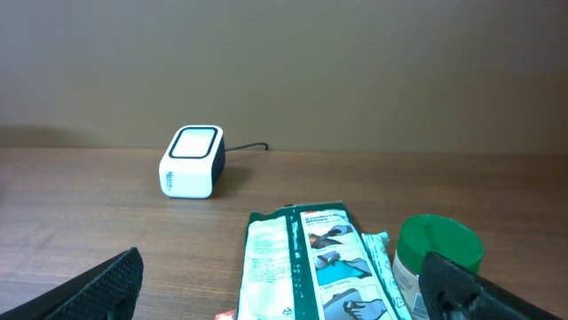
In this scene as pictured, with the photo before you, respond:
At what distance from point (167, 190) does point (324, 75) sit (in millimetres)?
358

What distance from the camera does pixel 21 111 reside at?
69.0 centimetres

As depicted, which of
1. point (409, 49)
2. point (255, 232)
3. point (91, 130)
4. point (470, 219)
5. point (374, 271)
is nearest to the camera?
point (374, 271)

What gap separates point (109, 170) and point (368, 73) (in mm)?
550

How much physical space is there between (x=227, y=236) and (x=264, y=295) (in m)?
0.14

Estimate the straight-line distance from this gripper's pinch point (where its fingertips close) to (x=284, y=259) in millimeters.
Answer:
226

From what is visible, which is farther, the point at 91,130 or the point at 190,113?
the point at 91,130

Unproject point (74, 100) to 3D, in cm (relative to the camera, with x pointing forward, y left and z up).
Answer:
(65.7, 47.6, 13.4)

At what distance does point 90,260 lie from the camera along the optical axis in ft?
1.17

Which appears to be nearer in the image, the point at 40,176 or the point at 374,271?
the point at 374,271

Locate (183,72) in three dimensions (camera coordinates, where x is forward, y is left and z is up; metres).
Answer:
(0.594, 0.203, 0.179)

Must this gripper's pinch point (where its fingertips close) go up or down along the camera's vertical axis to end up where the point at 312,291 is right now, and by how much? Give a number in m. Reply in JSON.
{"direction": "down", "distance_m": 0.083}

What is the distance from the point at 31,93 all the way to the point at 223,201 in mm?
571

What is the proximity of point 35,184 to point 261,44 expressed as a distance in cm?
50.3

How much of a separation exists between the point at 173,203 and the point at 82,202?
15.6 cm

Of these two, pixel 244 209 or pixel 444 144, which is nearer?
pixel 244 209

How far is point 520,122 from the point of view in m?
0.55

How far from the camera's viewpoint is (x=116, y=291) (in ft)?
0.26

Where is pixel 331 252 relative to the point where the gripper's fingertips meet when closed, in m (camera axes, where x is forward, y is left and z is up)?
(0.199, -0.051, -0.061)

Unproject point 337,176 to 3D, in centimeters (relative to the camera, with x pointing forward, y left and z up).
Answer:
(52.8, -10.3, -3.2)

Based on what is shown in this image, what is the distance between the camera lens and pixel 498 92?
0.53m

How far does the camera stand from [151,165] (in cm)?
59.3

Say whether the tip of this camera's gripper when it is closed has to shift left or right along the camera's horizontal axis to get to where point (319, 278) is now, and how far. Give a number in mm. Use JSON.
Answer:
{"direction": "right", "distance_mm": 35}

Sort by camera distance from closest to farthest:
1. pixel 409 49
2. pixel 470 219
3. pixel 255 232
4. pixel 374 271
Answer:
pixel 374 271 < pixel 255 232 < pixel 470 219 < pixel 409 49

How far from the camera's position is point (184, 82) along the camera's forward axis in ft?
1.98

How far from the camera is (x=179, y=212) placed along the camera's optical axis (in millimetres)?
441

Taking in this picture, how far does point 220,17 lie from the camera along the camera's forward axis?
0.54 metres
